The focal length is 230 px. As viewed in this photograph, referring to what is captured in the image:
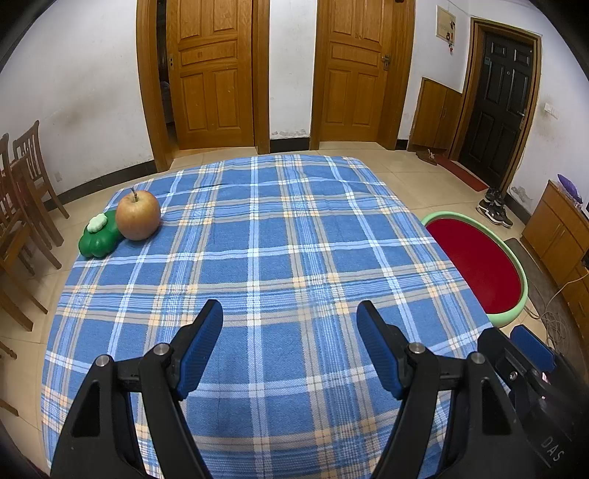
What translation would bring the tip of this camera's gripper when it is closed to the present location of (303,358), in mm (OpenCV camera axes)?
(10, 62, 43)

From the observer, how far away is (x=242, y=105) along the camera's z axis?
1647mm

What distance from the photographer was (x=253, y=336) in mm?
186

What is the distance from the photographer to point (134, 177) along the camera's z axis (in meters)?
1.545

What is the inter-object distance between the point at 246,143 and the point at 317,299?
198.7 cm

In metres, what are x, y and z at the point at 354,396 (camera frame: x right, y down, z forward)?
(0.051, 0.123, 0.148)

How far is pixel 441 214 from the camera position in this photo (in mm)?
358

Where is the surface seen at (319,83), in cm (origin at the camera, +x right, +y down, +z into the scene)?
(22.5, -129.1, 148.6)

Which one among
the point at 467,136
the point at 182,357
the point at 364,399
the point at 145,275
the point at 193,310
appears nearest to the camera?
the point at 182,357

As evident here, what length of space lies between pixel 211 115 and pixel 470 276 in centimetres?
211.4

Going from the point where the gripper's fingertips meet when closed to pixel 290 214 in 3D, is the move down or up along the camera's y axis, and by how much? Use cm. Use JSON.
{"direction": "up", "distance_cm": 7.5}

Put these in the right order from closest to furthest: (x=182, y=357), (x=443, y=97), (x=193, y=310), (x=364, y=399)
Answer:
1. (x=182, y=357)
2. (x=364, y=399)
3. (x=193, y=310)
4. (x=443, y=97)

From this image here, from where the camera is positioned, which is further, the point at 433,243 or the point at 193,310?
the point at 433,243

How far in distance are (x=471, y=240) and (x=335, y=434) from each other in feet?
1.448

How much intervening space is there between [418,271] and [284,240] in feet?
0.557

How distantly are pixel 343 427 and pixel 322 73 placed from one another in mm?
2001

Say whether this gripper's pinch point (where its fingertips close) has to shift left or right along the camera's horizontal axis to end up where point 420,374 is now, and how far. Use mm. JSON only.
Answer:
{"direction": "right", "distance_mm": 43}

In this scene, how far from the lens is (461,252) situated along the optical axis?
1.275 ft

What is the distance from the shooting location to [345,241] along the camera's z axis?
0.278 m

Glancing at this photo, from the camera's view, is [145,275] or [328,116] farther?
[328,116]

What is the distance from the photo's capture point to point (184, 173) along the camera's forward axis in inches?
15.45

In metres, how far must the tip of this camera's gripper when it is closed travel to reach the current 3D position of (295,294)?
0.091

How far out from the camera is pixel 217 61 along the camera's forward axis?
1.349 meters

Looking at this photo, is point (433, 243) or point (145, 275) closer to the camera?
point (145, 275)

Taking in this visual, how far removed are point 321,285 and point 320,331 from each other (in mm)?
51

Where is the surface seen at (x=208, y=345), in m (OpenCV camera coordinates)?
(-0.037, 0.046, 0.090)

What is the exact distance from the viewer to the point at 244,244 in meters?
0.267
